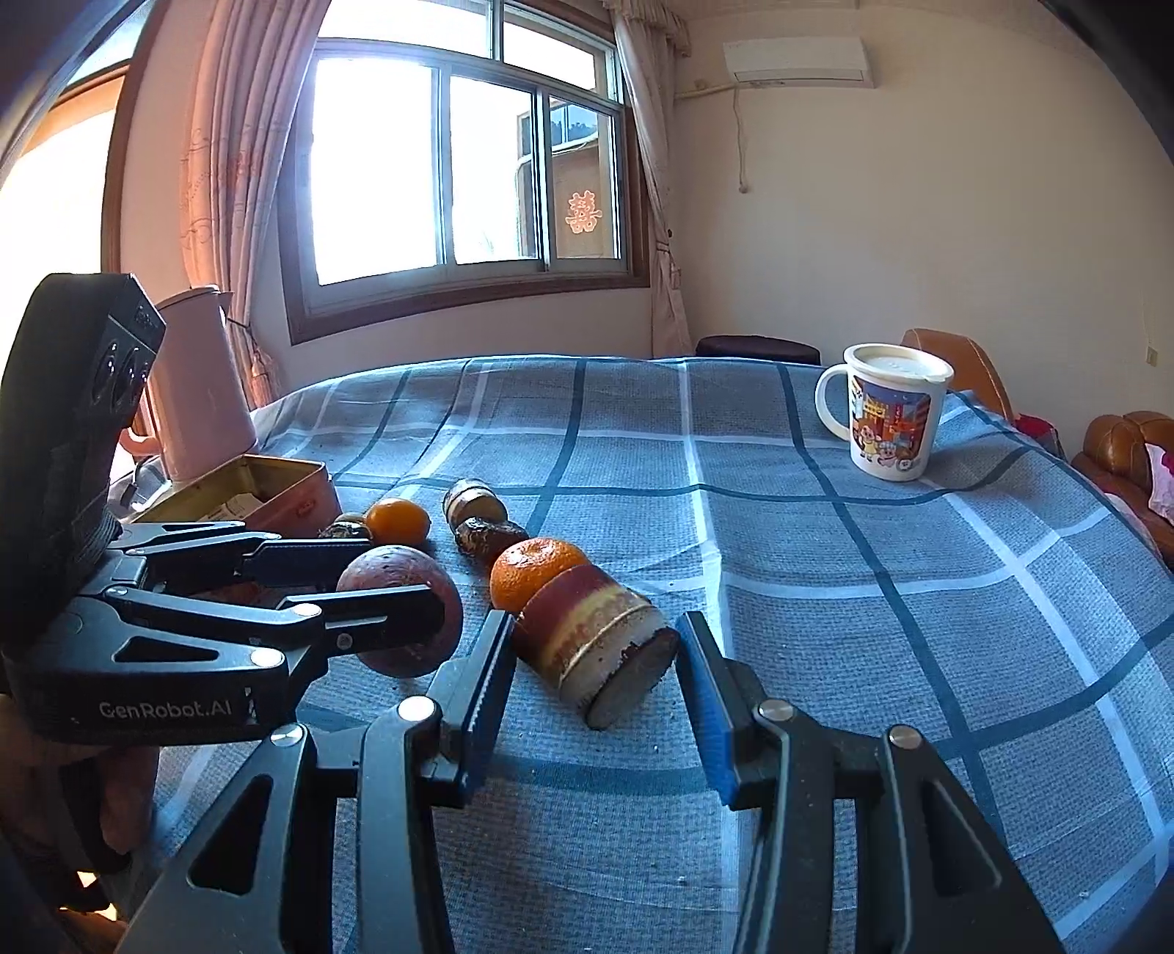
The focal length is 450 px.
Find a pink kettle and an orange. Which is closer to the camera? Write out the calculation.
Pink kettle: at (221, 425), depth ~ 39.3 cm
Orange: at (523, 568), depth ~ 18.8 cm
Compare the depths: 18.8 < 39.3
Answer: orange
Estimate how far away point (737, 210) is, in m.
2.01
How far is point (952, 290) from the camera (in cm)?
149.6
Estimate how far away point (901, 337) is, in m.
1.79
